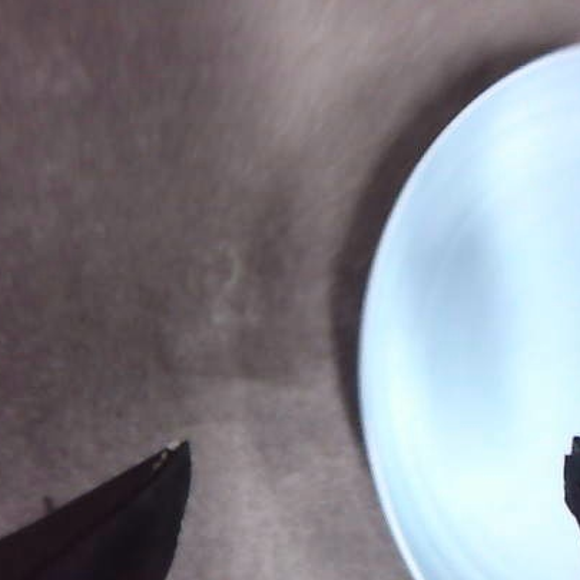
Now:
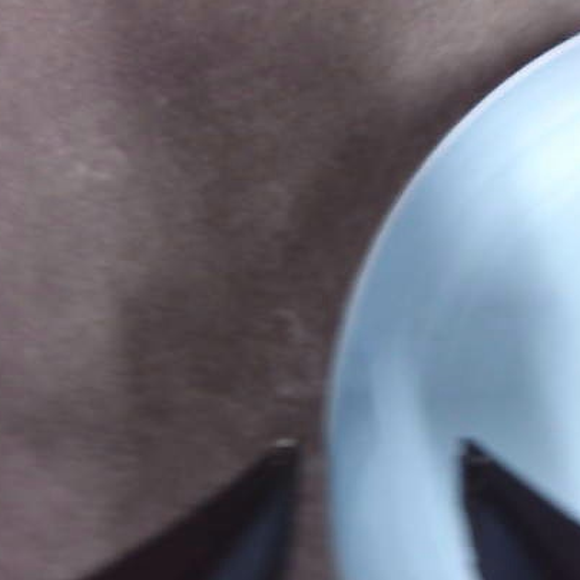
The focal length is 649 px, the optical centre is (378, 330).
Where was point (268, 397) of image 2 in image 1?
[205, 320]
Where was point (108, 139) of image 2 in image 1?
[74, 49]
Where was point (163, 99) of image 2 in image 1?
[136, 24]
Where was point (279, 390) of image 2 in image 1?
[216, 315]
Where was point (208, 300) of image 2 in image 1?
[157, 222]
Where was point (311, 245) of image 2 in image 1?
[261, 190]
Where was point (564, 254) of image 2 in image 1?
[473, 237]
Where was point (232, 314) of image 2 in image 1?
[179, 239]
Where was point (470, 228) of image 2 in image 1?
[406, 200]
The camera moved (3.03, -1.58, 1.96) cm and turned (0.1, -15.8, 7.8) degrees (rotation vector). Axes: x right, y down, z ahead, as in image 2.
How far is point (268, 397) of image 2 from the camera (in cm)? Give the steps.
In image 1: (205, 320)
Lens distortion: small
Without the rotation = (205, 320) rotated by (-0.1, 15.8, -7.8) degrees = (388, 332)
Parallax in x = 388 - 268 = 120 px
Pixels from centre = 388 - 378 = 10 px
Depth = (focal length × move right - pixels from centre × move ahead) / parallax = (649 × 3.03 - 10 × 1.96) / 120 = (1966.47 - 19.6) / 120 = 1946.87 / 120 = 16.2 cm
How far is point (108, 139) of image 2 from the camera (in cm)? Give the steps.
In image 1: (74, 49)
Lens distortion: small
Without the rotation = (74, 49) rotated by (-0.1, 15.8, -7.8) degrees = (240, 104)
Parallax in x = 240 - 108 = 132 px
Pixels from centre = 240 - 378 = -138 px
Depth = (focal length × move right - pixels from centre × move ahead) / parallax = (649 × 3.03 - (-138) × 1.96) / 132 = (1966.47 - (-270.48)) / 132 = 2236.95 / 132 = 16.9 cm
